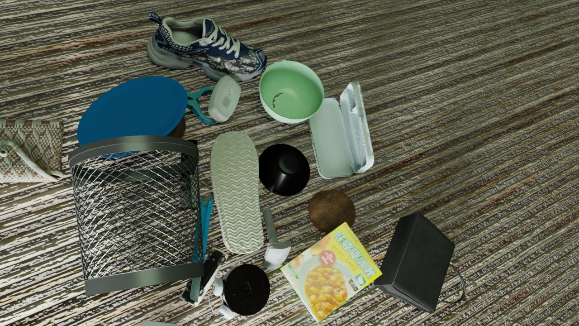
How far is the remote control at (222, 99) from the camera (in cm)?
91.8
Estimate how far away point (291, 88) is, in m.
0.92
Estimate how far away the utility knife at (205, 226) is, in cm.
80.5
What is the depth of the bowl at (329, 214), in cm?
92.4
